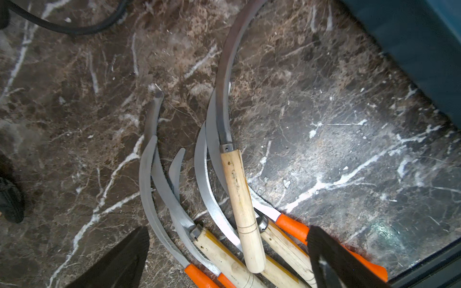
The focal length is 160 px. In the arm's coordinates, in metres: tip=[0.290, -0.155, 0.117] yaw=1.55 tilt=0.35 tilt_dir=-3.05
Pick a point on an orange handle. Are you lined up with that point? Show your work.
Orange handle: pixel (199, 274)
Going straight down, the gripper lands at: (231, 183)
Error right in the image ≈ -0.043 m
Error up in the image ≈ -0.127 m
Image right, in the arm's axes = (cos(yaw), sin(yaw)) = (cos(1.55), sin(1.55)) = (0.021, 1.000)
Image up, in the arm's axes = (-sin(yaw), cos(yaw)) = (-1.000, 0.021)
Move = error right × image right + error up × image up = -0.043 × (0.021, 1.000) + (-0.127) × (-1.000, 0.021) = (0.126, -0.046) m
Target = tip + move = (0.290, -0.155) + (0.126, -0.046) = (0.416, -0.201) m
Distance to move = √(0.126² + (-0.046)²) = 0.134 m
Lined up (within 0.02 m)? 0.134 ≥ 0.02, so no
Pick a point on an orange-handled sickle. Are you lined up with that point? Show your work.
Orange-handled sickle: pixel (293, 227)
Going straight down, the gripper lands at: (231, 183)
Error right in the image ≈ 0.075 m
Error up in the image ≈ -0.058 m
Image right, in the arm's axes = (cos(yaw), sin(yaw)) = (cos(1.55), sin(1.55)) = (0.021, 1.000)
Image up, in the arm's axes = (-sin(yaw), cos(yaw)) = (-1.000, 0.021)
Move = error right × image right + error up × image up = 0.075 × (0.021, 1.000) + (-0.058) × (-1.000, 0.021) = (0.060, 0.074) m
Target = tip + move = (0.290, -0.155) + (0.060, 0.074) = (0.350, -0.081) m
Distance to move = √(0.060² + 0.074²) = 0.095 m
Lined up (within 0.02 m)? 0.095 ≥ 0.02, so no
